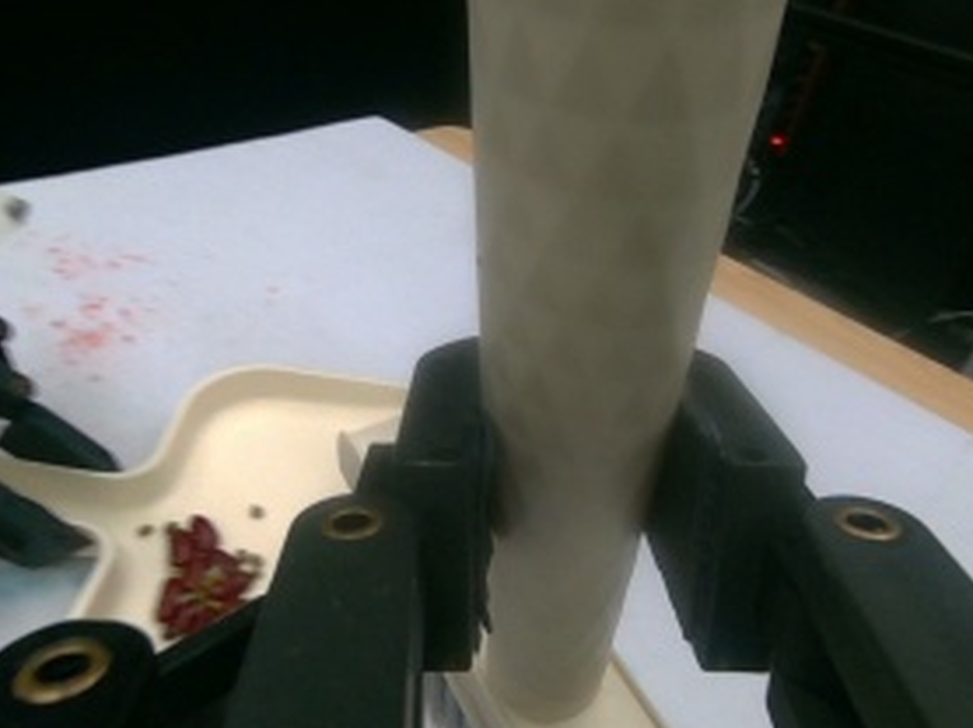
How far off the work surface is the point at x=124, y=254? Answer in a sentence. It's 0.0 in up.
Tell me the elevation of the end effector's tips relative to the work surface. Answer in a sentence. I'd estimate 6.5 in.
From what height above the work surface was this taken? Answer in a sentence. The camera is at 9.3 in.
